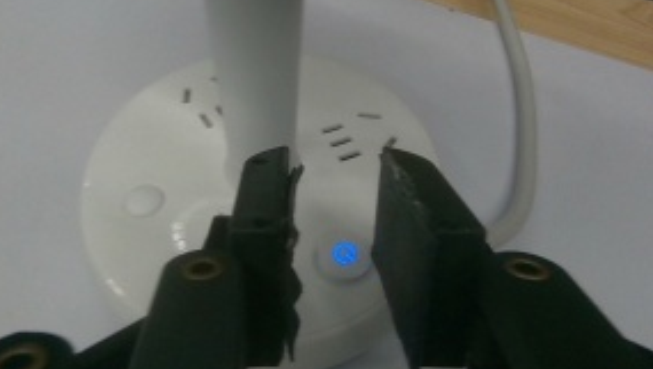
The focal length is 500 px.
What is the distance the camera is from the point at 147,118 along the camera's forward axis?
16.8cm

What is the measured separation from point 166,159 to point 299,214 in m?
0.048

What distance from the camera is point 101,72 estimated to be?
22.1 cm

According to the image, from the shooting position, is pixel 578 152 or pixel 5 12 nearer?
pixel 578 152

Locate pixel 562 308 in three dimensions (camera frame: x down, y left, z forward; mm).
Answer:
(16, -30, 67)

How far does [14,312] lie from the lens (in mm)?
156

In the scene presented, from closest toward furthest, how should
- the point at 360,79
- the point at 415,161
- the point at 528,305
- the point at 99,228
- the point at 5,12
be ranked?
the point at 528,305, the point at 415,161, the point at 99,228, the point at 360,79, the point at 5,12

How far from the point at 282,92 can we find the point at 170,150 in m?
0.056

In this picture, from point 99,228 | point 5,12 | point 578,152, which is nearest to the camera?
point 99,228

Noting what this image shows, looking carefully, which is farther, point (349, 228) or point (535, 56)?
point (535, 56)

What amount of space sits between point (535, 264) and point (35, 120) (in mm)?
202

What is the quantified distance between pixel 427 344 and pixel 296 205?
3.06 inches

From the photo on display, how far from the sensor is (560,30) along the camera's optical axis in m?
0.299

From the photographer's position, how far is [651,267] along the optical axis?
0.614 ft

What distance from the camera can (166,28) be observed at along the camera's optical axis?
241 mm

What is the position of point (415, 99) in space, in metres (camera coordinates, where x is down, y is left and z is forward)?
(-0.038, -0.040, 0.226)

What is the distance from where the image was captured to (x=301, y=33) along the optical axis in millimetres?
115

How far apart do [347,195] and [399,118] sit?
40mm

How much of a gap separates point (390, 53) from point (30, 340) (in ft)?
0.691

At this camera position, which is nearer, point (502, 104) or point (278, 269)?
point (278, 269)

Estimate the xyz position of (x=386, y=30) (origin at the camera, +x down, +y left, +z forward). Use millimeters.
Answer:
(-78, -30, 252)

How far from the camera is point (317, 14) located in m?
0.255

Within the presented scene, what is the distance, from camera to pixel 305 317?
13.4cm
